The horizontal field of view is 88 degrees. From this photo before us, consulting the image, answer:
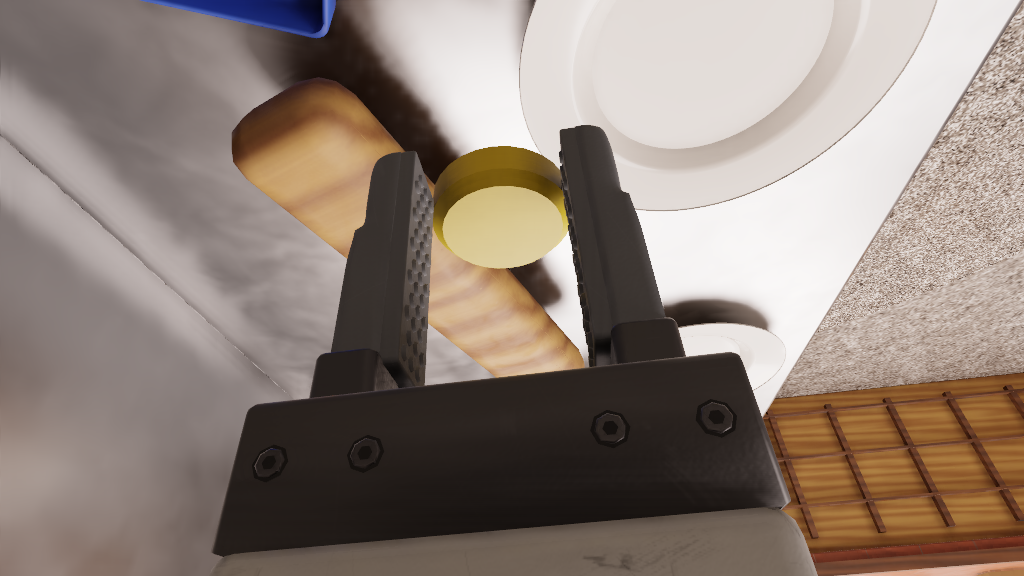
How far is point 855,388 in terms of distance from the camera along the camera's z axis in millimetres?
3145

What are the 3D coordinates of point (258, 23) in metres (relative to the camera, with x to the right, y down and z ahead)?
(-0.155, -0.162, 0.324)

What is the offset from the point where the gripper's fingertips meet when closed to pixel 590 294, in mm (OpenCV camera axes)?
(18, 30, -36)

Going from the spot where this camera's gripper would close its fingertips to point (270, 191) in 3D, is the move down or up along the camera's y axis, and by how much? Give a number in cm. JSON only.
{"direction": "up", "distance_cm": 3.7}

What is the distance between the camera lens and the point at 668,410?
2.62 inches

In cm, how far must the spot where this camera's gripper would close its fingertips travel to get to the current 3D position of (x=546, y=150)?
31.2

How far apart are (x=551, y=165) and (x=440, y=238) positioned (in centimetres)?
3.4

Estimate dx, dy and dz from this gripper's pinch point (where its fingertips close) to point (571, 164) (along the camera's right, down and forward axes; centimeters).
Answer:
(1.7, 0.3, -1.6)

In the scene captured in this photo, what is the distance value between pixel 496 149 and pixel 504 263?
3.3 cm

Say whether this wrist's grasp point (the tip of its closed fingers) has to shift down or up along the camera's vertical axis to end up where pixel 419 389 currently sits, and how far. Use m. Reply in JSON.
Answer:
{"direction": "down", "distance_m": 0.043}

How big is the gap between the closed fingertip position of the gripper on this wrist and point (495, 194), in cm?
0.7

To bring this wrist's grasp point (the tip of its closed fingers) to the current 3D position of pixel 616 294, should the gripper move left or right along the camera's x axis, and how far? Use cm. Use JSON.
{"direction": "right", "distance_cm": 2.2}

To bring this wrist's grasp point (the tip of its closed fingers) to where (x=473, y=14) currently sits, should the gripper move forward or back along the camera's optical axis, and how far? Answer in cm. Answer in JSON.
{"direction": "forward", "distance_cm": 23.4}

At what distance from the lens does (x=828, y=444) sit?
2993mm

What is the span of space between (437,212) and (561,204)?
3.1 centimetres

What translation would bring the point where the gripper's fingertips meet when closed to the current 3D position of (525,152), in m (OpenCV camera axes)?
(0.008, -0.003, 0.000)

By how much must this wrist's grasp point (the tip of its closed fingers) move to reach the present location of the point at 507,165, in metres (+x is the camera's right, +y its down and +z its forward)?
(0.004, 0.001, -0.004)

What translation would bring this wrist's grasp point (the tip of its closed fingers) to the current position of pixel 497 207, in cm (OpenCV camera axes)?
(0.1, 1.0, 0.1)

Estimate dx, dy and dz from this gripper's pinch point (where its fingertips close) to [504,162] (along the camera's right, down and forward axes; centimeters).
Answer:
(0.3, 0.0, -0.3)

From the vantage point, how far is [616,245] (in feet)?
0.313
